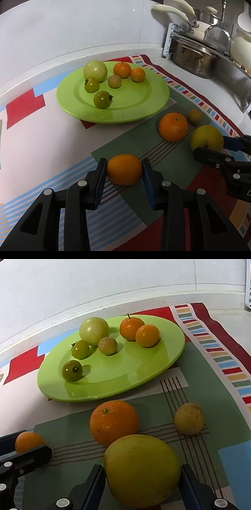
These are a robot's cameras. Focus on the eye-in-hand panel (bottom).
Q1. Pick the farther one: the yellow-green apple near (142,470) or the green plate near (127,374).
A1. green plate

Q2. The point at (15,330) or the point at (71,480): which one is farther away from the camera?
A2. point at (15,330)

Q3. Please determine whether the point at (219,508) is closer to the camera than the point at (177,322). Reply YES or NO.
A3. YES

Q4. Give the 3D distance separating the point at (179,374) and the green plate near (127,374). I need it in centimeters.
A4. 6.1

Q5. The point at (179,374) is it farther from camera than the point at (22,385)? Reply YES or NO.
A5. NO

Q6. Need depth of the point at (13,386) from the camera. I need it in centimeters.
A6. 30.1

